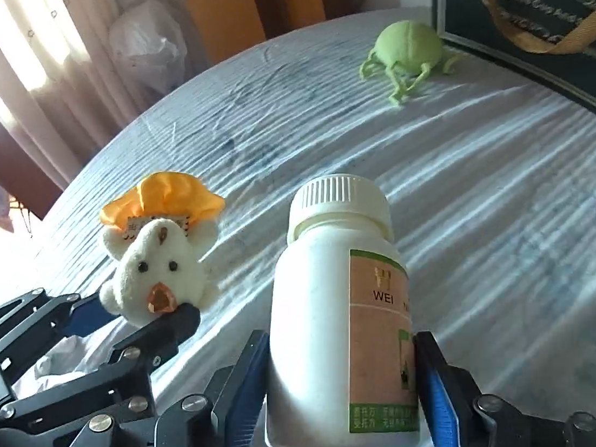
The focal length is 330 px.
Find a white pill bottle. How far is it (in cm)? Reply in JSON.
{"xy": [341, 381], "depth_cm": 9.0}
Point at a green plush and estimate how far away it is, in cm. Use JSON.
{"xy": [410, 49], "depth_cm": 25.9}
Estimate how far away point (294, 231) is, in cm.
12.9
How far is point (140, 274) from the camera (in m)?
0.134
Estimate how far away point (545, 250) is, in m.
0.187
